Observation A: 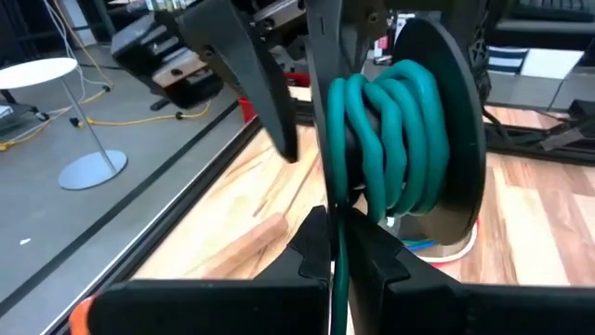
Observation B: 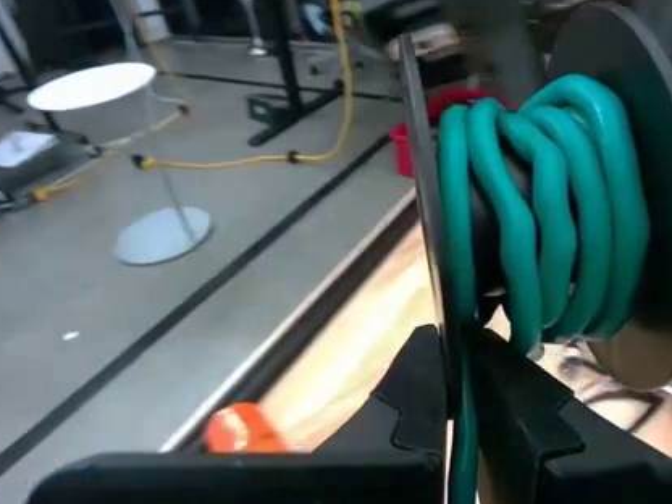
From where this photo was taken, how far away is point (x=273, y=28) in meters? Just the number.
2.80
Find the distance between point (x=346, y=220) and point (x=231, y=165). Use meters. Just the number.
0.88
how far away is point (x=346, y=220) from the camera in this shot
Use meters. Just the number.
2.12
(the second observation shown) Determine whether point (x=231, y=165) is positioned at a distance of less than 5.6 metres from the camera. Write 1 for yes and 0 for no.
1
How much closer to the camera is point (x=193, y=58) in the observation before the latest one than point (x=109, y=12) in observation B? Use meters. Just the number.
4.06
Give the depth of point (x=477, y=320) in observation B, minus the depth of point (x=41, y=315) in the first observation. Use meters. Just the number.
-1.08
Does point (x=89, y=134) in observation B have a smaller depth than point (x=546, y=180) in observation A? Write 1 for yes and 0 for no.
0
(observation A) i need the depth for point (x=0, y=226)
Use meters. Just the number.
1.58
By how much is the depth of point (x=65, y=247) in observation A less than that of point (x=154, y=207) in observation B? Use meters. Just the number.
1.06
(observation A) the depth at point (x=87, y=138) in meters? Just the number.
2.27
